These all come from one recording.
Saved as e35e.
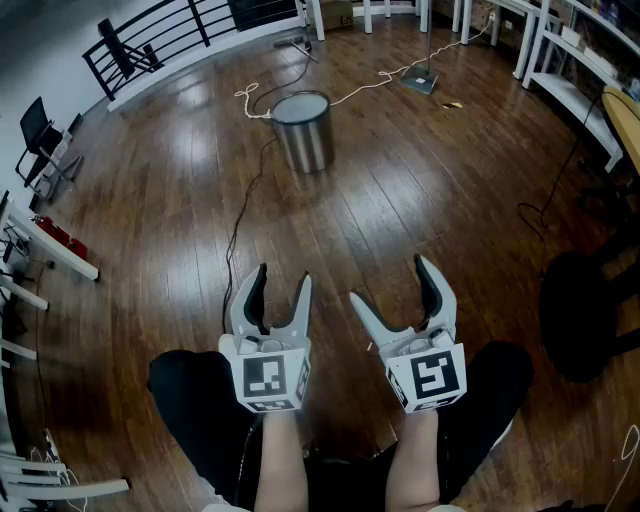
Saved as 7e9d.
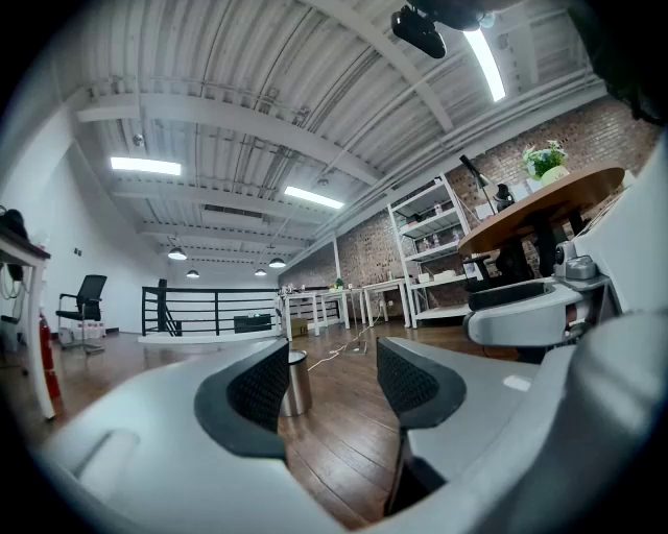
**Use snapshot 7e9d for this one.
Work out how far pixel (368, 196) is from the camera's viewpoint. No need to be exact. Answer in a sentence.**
The depth is 11 ft.

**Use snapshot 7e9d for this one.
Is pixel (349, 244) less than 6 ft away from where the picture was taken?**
nope

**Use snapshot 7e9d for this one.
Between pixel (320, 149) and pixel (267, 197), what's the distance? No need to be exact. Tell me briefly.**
6 ft

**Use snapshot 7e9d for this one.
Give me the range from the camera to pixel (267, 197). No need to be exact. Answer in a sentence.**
Its depth is about 11 ft.

